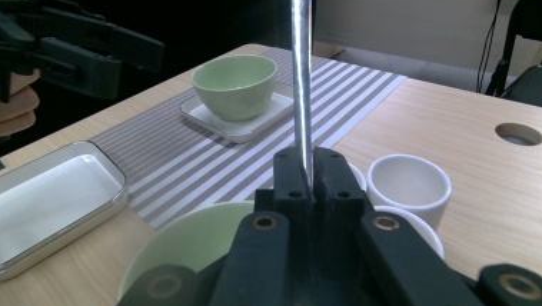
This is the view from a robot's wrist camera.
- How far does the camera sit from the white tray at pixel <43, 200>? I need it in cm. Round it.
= 36
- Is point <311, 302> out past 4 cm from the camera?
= yes
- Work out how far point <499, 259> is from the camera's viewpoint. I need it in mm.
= 254
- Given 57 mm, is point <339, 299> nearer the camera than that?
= no
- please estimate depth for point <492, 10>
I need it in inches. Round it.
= 48
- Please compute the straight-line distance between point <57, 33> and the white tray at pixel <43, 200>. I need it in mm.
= 222
